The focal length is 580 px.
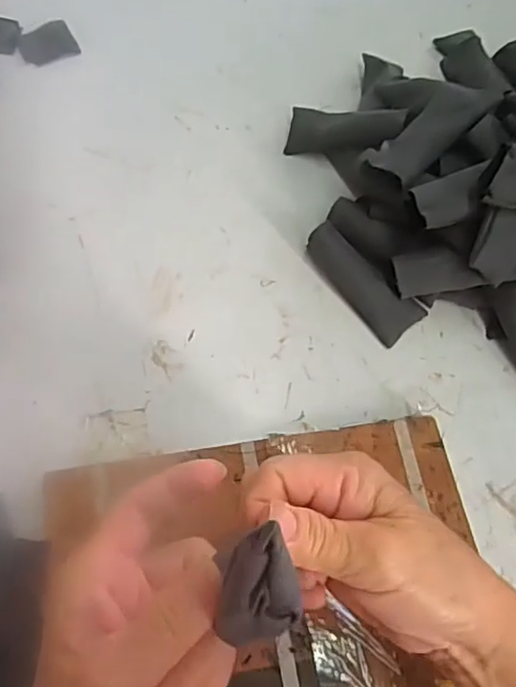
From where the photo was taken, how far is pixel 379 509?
0.240 meters

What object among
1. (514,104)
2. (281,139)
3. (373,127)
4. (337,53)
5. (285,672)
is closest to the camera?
(285,672)

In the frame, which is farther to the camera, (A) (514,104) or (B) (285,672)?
(A) (514,104)

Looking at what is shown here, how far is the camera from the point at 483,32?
2.027ft

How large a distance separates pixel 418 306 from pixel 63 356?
0.900ft

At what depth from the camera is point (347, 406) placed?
0.435 m

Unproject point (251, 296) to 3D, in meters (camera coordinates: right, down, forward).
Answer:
(-0.005, -0.037, 0.464)

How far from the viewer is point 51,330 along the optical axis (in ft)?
1.447

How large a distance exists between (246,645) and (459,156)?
0.365 meters

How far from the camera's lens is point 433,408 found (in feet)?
1.447

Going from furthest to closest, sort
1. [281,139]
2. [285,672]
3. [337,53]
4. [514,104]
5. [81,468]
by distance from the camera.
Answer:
[337,53], [281,139], [514,104], [81,468], [285,672]

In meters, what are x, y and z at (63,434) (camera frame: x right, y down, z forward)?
(-0.138, 0.065, 0.406)

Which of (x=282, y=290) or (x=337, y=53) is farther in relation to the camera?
(x=337, y=53)

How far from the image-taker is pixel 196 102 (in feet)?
1.801

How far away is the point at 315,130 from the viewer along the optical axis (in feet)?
1.644

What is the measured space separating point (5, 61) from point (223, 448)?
1.423 ft

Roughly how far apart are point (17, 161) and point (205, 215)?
0.174 metres

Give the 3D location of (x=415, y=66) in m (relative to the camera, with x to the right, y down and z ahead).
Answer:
(0.153, -0.271, 0.579)

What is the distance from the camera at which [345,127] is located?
491 millimetres

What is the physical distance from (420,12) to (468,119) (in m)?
0.264

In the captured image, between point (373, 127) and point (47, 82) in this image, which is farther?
point (47, 82)

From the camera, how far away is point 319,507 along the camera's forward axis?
246 mm

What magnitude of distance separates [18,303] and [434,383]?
0.325m
